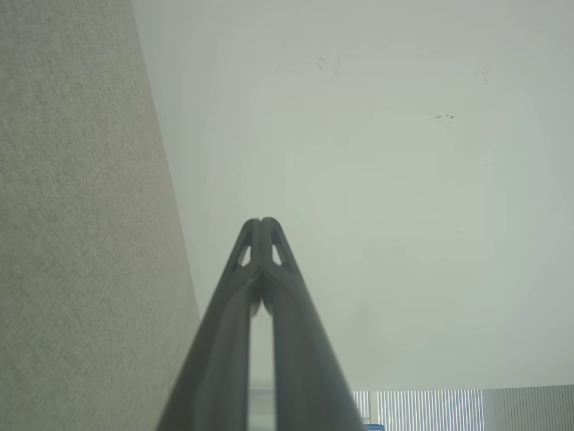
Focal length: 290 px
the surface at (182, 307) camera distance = 40.6 centimeters
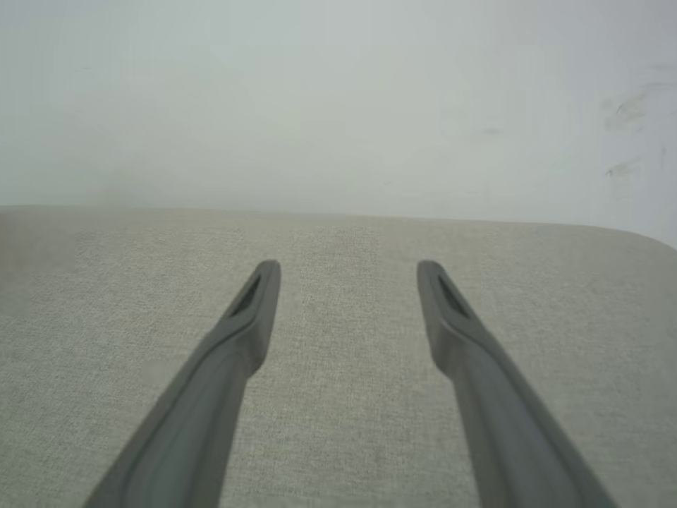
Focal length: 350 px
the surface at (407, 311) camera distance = 27.7 centimeters
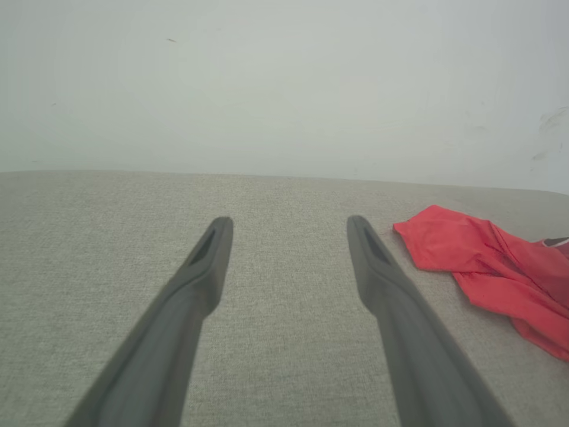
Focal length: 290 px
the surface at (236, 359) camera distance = 19.3 centimeters
